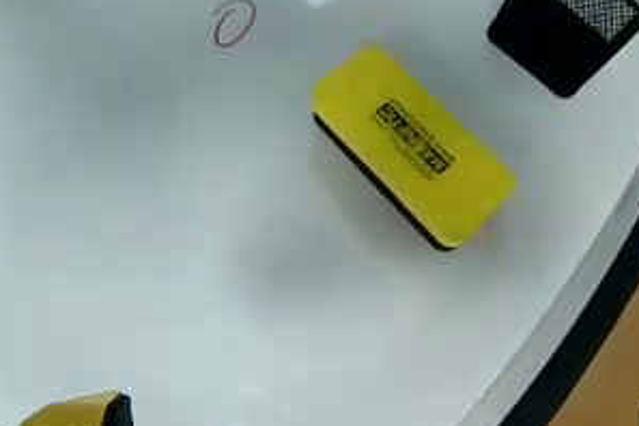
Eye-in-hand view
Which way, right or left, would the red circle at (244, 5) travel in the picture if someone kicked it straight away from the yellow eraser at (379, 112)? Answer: Left
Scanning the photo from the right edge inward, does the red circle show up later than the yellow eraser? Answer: Yes
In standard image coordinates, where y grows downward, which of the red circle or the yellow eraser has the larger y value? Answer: The yellow eraser
